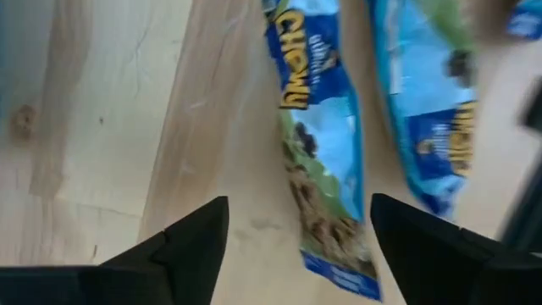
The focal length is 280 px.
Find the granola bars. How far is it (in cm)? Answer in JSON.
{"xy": [326, 161], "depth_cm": 10.1}
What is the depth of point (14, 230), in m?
0.120
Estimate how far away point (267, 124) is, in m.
0.122
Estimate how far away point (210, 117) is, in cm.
11.9
